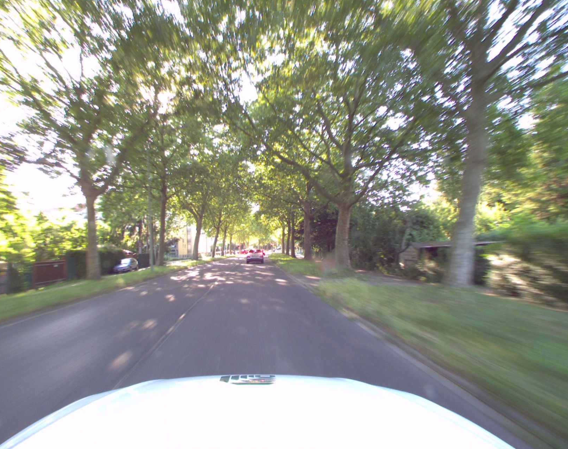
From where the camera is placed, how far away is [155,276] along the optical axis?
1881 cm

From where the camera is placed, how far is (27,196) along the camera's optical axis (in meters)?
15.7

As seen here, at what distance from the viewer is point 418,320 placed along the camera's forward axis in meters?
6.48

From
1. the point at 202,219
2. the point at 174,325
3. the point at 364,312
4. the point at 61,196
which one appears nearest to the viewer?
the point at 174,325

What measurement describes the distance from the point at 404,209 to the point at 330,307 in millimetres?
22487

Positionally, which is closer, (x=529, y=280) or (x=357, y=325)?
(x=357, y=325)

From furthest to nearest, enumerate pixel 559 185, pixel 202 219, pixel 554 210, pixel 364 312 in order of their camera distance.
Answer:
1. pixel 202 219
2. pixel 559 185
3. pixel 554 210
4. pixel 364 312

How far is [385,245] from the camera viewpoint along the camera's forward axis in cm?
2908

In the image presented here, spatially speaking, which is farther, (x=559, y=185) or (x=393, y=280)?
(x=559, y=185)

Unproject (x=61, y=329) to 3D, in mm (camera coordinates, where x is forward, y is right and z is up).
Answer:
(6298, -4567, -2111)

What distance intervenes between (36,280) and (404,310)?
2294cm

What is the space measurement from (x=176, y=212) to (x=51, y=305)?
962 inches

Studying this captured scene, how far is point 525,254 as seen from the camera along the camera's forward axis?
1418 cm

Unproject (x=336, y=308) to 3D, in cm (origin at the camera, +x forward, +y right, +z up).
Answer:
(866, 124, -210)

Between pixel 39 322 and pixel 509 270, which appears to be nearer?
pixel 39 322

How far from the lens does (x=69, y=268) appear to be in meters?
24.5

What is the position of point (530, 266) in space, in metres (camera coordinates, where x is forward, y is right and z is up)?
(13.79, 8.97, -1.58)

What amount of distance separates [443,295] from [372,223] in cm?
2614

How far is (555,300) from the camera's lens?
12812 mm

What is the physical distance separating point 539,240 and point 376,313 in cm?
1033

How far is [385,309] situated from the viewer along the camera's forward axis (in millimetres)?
7600

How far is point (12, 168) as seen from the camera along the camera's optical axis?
10974mm

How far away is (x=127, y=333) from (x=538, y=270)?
557 inches
